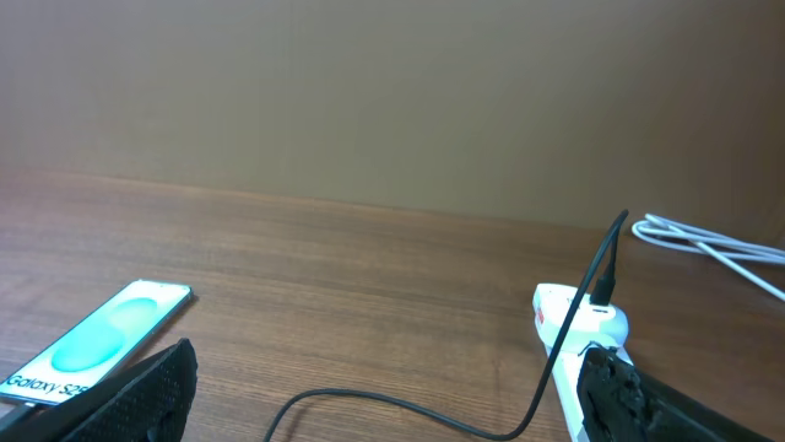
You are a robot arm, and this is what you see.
(1) Is the phone right of the gripper or left of it?
Solution: Pretty sure it's left.
(2) In the direction the gripper is pointing, how far off is the phone? I need it in cm.
Solution: 17.5cm along the approach axis.
